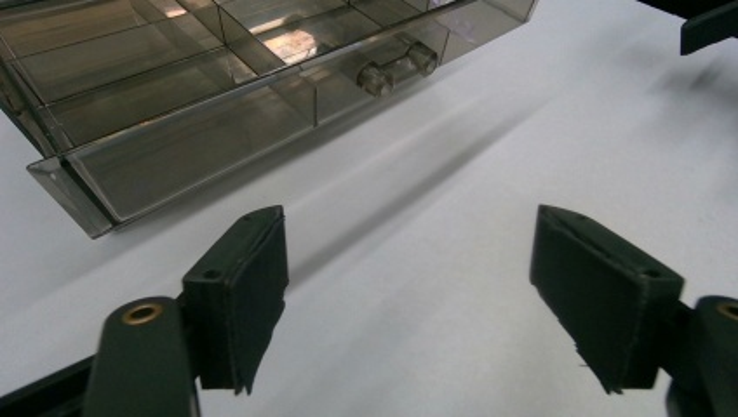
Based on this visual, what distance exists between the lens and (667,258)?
20.4cm

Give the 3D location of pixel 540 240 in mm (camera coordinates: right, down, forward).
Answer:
(42, 8, 92)

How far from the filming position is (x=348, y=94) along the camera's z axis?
0.467 feet

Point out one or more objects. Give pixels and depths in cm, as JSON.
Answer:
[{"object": "box", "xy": [174, 113], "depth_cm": 9.8}]

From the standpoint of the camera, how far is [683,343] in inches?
2.50

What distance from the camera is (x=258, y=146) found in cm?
12.8

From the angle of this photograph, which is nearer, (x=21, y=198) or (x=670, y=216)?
(x=21, y=198)

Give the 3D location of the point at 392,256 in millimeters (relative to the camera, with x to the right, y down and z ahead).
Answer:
(12, 24, 192)

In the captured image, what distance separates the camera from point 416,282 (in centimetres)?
18.4

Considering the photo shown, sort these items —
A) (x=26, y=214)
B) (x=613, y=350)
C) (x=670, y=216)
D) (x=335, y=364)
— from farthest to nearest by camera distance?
(x=670, y=216) > (x=26, y=214) > (x=335, y=364) > (x=613, y=350)

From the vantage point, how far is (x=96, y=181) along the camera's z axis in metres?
0.10

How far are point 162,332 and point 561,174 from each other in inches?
9.38

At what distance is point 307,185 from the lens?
0.22m

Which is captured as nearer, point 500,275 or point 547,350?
point 547,350

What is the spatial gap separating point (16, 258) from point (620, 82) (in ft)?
1.36

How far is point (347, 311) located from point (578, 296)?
0.363ft

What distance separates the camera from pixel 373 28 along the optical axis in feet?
0.73

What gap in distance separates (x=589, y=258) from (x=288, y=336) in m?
0.13
